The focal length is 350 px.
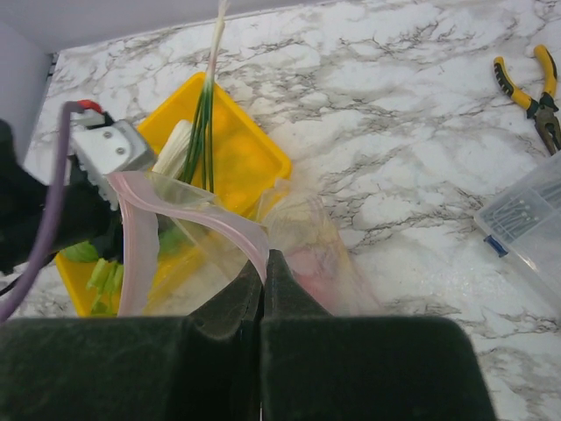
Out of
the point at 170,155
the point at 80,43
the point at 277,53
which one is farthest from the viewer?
the point at 80,43

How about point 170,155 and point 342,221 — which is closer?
point 342,221

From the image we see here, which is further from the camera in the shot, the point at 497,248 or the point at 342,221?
the point at 342,221

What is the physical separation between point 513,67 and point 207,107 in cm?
43.4

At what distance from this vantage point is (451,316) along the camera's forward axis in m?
0.41

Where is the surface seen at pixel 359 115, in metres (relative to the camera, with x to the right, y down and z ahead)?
(0.115, -0.145, 0.514)

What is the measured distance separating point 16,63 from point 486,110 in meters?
0.93

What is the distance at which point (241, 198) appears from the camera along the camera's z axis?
53.0 centimetres

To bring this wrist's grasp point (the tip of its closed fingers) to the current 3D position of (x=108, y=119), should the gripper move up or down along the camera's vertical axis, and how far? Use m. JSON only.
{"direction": "up", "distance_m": 0.098}

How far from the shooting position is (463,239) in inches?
16.75

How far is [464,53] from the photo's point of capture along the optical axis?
493 mm

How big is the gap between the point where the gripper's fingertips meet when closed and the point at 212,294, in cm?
38.1

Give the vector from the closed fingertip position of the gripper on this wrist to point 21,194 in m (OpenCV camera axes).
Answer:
(-0.198, -0.034, 0.116)

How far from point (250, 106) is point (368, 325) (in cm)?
57.9

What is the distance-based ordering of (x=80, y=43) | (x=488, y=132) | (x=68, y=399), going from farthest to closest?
(x=80, y=43) → (x=488, y=132) → (x=68, y=399)

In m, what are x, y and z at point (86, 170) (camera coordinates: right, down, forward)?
(-0.181, -0.038, 0.314)

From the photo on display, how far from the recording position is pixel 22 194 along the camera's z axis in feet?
0.87

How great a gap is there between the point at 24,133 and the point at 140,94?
32.3 cm

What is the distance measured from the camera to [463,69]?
0.49 metres

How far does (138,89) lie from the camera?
66.7 centimetres

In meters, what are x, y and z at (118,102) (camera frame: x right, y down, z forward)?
(-0.324, -0.218, 0.675)

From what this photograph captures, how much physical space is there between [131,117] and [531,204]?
65.4 centimetres

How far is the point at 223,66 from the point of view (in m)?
0.62

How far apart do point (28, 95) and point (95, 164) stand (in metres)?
0.69

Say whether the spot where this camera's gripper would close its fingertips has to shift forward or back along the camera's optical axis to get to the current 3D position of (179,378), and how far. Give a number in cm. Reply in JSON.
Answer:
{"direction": "back", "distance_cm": 11.1}

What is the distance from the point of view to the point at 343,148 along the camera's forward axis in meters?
0.51

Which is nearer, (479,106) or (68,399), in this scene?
(68,399)
